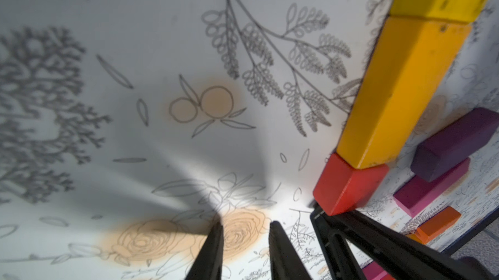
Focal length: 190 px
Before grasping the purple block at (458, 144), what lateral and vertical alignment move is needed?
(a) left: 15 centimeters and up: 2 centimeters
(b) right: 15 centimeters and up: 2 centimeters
(b)
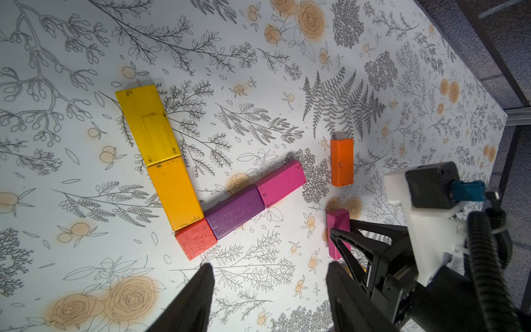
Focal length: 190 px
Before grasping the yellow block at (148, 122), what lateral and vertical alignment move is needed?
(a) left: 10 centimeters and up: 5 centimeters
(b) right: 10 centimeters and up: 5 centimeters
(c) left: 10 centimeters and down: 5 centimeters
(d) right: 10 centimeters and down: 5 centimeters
(a)
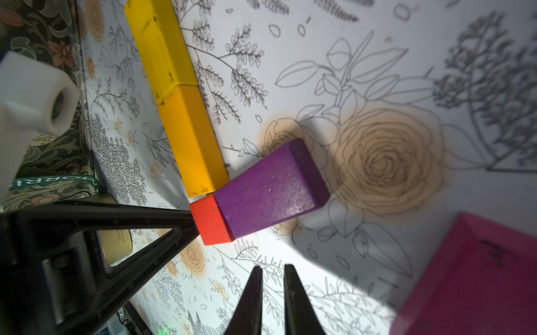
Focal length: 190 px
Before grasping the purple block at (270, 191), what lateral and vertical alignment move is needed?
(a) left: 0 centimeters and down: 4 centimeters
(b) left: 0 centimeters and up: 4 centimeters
(b)
